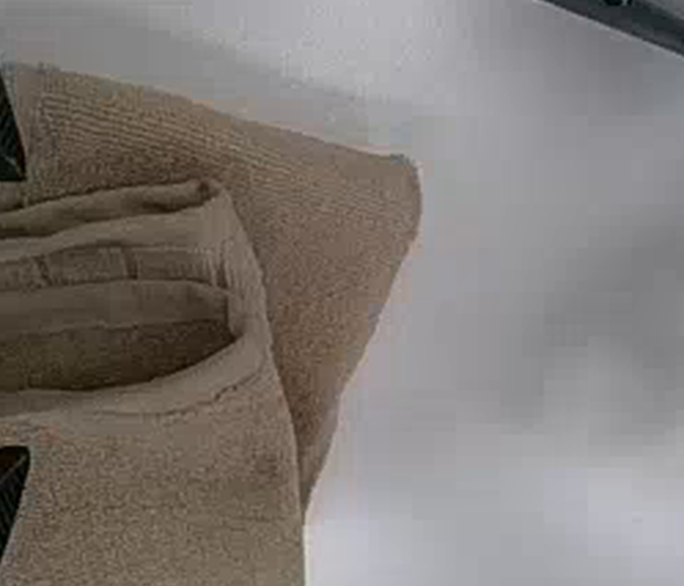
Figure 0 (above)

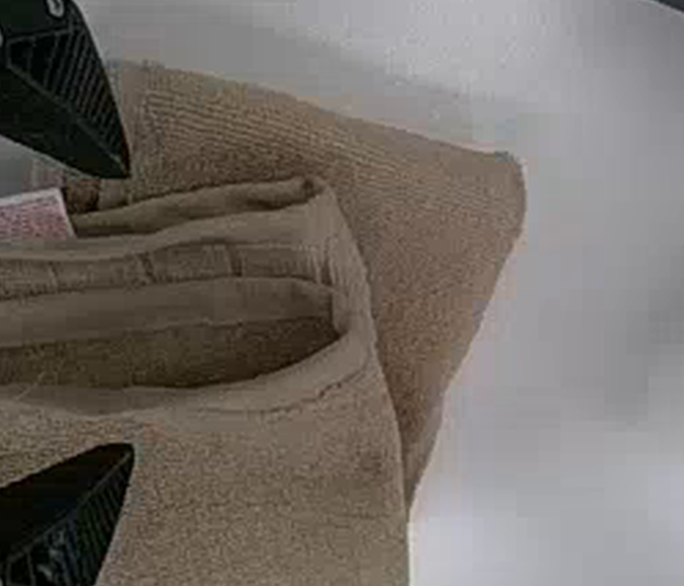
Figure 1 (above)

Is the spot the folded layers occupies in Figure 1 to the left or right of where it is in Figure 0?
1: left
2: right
2
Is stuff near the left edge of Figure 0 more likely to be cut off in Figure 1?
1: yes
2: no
2
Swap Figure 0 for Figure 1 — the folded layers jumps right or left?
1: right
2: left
1
